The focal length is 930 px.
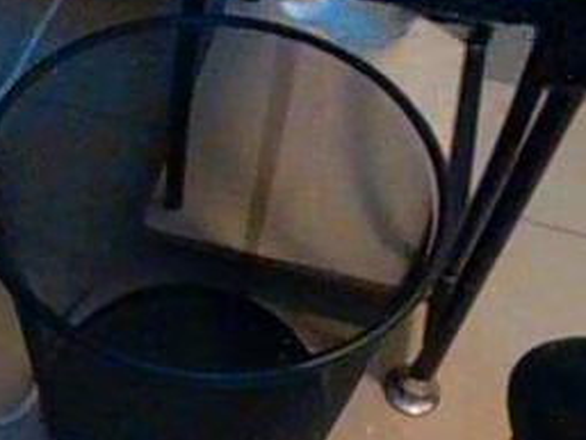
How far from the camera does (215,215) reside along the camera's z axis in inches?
29.21

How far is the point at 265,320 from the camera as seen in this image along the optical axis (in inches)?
30.44

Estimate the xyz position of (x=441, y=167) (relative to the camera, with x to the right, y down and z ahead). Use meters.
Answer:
(0.083, -0.029, 0.547)

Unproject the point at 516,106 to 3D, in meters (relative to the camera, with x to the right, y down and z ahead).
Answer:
(0.135, -0.068, 0.593)

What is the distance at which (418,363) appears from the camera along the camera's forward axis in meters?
0.764

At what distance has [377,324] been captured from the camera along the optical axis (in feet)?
1.691

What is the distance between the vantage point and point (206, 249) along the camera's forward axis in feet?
2.475

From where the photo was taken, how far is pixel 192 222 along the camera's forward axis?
74.8 centimetres

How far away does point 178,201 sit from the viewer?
737 mm

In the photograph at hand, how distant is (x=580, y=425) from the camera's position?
0.092m

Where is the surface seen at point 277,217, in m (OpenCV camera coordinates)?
(-0.014, 0.000, 0.727)

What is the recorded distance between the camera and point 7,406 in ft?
2.310
